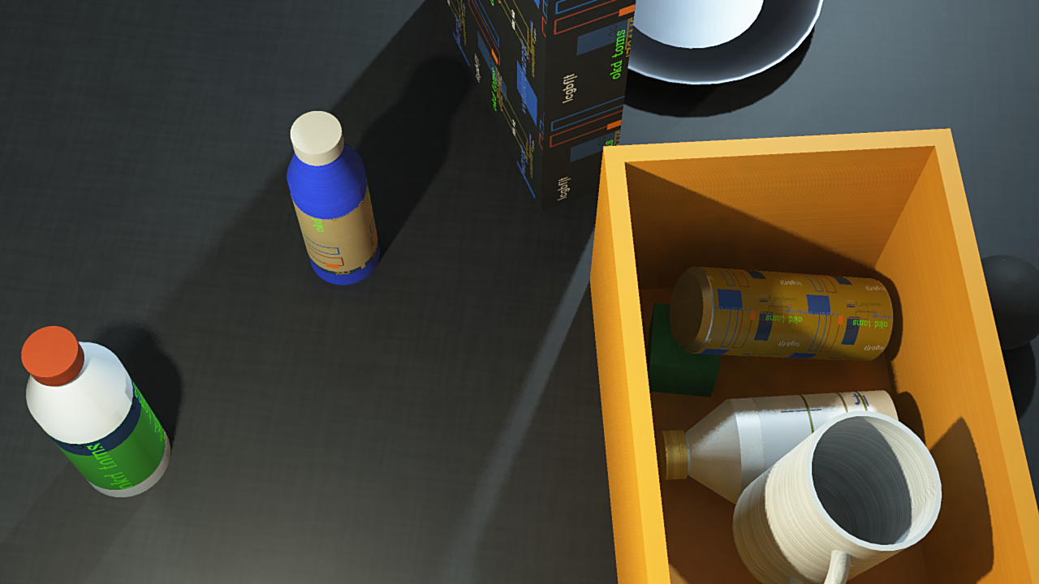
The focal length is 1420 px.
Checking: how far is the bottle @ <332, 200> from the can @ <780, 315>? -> 28.0 cm
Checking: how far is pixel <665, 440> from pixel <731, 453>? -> 4.2 cm
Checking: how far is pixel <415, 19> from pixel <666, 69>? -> 19.2 cm
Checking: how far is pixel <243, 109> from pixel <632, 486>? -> 44.4 cm
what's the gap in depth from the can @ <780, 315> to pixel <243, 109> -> 16.7 cm
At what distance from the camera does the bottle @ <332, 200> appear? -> 86.1 cm
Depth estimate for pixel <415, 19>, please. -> 105.7 cm
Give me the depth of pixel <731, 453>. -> 84.2 cm
